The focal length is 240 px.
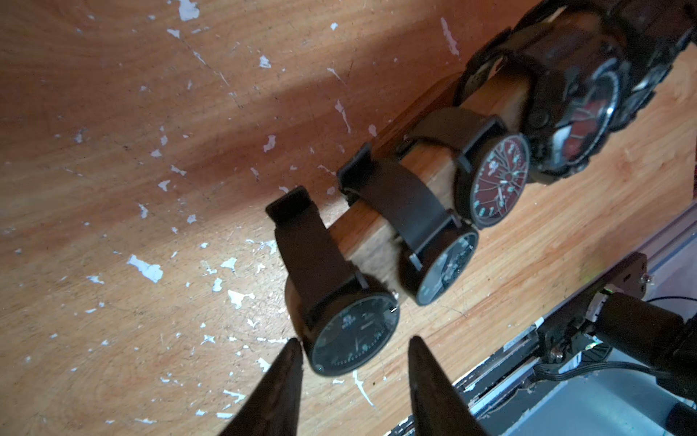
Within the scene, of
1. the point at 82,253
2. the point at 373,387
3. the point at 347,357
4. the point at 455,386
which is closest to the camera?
the point at 347,357

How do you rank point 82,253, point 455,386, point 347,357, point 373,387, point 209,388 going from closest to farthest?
point 347,357, point 82,253, point 209,388, point 373,387, point 455,386

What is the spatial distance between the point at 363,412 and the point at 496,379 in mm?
168

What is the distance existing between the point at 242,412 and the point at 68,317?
0.500ft

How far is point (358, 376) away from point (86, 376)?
18.1 cm

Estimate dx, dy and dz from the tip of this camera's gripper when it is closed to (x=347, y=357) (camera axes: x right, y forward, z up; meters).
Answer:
(-0.002, 0.001, -0.004)

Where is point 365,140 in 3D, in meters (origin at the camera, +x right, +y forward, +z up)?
(0.009, 0.177, 0.048)

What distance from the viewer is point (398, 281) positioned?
0.348ft

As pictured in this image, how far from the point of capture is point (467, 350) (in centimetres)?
25.4

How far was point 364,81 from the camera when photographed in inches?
6.70

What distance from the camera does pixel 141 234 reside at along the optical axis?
142mm

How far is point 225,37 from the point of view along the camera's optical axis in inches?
5.48

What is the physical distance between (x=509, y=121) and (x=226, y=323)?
200 millimetres

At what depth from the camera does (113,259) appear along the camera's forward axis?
0.14 metres

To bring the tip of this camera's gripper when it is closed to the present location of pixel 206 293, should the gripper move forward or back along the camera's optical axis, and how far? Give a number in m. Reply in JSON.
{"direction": "forward", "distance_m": 0.064}

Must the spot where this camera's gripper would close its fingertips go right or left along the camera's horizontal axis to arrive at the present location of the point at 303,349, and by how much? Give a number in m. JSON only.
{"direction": "left", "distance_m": 0.020}

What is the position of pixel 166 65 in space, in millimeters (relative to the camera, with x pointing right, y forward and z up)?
(-101, 132, 74)

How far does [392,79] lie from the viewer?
0.580 feet

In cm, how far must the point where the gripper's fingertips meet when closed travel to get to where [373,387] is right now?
15.9

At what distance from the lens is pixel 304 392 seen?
19.7 centimetres

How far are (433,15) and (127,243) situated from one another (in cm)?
24.5

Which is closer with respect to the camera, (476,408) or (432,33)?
(432,33)

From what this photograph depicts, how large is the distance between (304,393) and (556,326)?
29.9 centimetres

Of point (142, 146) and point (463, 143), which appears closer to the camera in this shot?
point (463, 143)

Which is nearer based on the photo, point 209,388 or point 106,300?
point 106,300

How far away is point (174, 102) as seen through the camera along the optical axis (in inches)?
5.37

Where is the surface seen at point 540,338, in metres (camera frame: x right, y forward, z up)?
(0.226, 0.293, -0.143)
